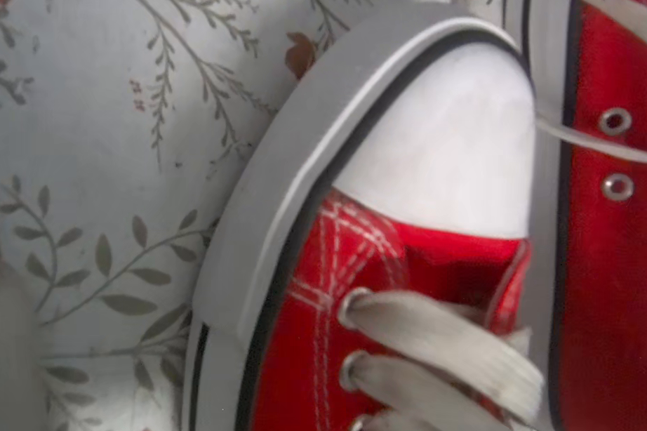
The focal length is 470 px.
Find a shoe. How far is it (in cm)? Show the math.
Pixel: (361, 369)
Endpoints: (192, 334), (514, 330)
Size in the image = sqrt((514 - 192)^2 + (334 - 330)^2) = 322 px
Physical size ≈ 8.0 cm
Distance = focal length * physical size / size in the image = 470 * 8.0 / 322 = 11.7 cm
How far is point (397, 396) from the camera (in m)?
0.11
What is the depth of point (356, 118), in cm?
9.6
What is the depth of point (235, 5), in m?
0.12
